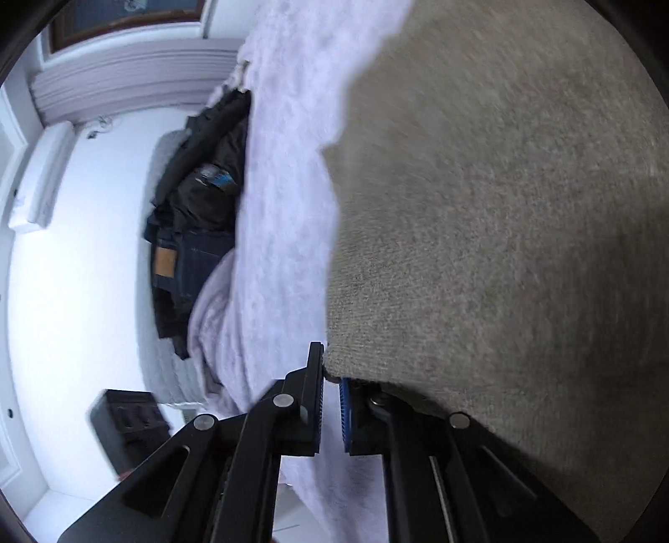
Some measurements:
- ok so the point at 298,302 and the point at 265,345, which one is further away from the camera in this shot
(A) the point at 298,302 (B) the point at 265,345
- B
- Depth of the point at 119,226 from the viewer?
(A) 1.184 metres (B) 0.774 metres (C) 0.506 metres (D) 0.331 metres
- A
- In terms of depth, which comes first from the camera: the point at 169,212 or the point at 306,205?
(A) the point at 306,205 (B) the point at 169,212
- A
